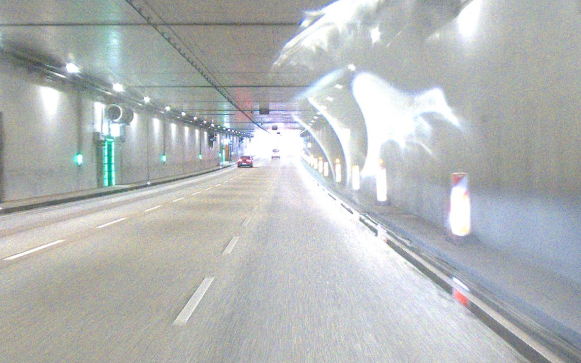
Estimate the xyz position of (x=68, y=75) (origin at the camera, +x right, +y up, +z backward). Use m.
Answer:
(-9.15, 4.19, -34.02)

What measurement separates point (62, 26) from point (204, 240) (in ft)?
33.5

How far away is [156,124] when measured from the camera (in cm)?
5645

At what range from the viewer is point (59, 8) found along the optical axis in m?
20.5

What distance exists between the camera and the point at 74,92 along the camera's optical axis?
115 feet

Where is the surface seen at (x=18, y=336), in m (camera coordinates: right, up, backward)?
(-2.34, -1.27, -7.15)

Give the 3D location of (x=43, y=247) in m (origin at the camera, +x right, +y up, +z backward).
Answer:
(-4.18, -1.07, -14.06)

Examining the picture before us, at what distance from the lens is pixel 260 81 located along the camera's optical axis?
39.4m

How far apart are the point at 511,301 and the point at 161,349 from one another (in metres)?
4.06

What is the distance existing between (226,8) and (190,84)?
21.2m

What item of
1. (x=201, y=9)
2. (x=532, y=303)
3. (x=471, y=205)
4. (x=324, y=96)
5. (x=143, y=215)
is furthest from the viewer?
(x=324, y=96)

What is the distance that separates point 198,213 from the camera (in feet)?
79.1

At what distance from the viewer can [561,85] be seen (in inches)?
397

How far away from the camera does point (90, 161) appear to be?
38.0 m

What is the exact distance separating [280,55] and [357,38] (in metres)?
4.70

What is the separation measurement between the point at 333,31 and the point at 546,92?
1350 cm

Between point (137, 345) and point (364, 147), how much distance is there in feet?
98.7

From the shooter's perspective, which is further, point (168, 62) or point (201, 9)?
point (168, 62)

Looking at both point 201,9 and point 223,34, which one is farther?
point 223,34

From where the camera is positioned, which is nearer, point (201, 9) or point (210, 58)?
point (201, 9)

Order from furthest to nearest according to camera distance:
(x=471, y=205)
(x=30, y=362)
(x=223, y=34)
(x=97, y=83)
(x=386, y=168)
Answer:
(x=97, y=83)
(x=386, y=168)
(x=223, y=34)
(x=471, y=205)
(x=30, y=362)

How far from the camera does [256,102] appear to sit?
54201 millimetres

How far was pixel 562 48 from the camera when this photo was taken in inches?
396
